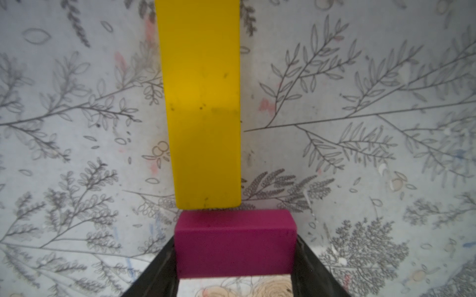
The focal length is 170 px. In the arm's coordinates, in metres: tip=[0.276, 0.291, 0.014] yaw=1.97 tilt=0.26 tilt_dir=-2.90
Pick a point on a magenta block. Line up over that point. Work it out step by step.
Magenta block: pixel (234, 231)
Going straight down, the gripper lands at: (236, 243)
Offset right in the picture ≈ -0.002 m
Offset up in the picture ≈ 0.016 m
Picture right, in the arm's axes = (cos(yaw), sin(yaw)) = (cos(1.97), sin(1.97)) = (-0.389, 0.921)
Picture up, in the arm's axes = (-sin(yaw), cos(yaw)) = (-0.921, -0.389)
Move = offset right × picture right + offset up × picture up = -0.002 × (-0.389, 0.921) + 0.016 × (-0.921, -0.389) = (-0.014, -0.008) m
New position = tip + move = (0.276, 0.291) + (-0.014, -0.008) = (0.262, 0.283) m
Length of the move = √((-0.014)² + (-0.008)²) = 0.016 m
Lined up before moving (within 0.02 m)? 0.016 < 0.02, so yes
